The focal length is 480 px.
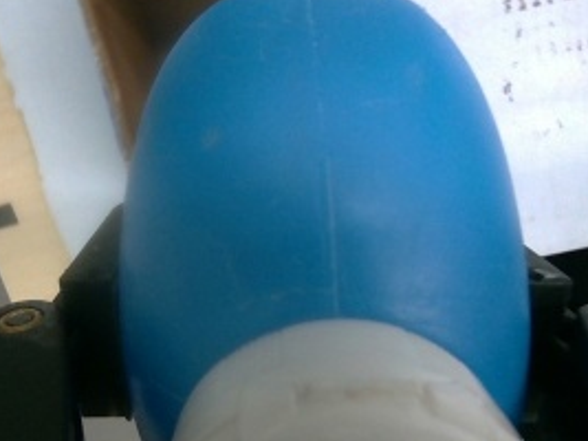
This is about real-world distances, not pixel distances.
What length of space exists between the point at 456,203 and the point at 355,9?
3.5cm

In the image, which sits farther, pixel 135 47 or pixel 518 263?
pixel 135 47

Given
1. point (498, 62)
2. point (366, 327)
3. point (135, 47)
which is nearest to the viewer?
point (366, 327)

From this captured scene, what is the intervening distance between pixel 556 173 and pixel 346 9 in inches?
17.26

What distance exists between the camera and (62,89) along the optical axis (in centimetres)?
38.7

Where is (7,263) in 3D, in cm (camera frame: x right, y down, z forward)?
(-28.2, 4.3, 44.4)

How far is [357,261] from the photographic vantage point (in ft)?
0.220

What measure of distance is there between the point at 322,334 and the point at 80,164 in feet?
1.316

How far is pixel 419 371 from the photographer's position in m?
0.060

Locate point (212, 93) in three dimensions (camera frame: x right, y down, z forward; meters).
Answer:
(-0.013, -0.020, 0.073)

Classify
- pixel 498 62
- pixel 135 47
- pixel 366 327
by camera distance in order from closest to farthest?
pixel 366 327 < pixel 135 47 < pixel 498 62

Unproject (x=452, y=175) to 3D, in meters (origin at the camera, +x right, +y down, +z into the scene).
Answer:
(0.023, -0.007, 0.073)

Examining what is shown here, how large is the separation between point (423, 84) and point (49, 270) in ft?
1.502

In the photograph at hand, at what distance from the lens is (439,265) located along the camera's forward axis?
2.76 inches

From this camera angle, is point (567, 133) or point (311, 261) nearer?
point (311, 261)

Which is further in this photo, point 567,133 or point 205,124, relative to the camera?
point 567,133

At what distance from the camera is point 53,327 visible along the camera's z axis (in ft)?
0.226

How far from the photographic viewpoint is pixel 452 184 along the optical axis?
73 mm

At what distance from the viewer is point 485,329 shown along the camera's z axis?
0.073 metres

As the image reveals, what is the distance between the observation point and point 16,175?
417 millimetres

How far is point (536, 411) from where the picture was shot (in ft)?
0.277
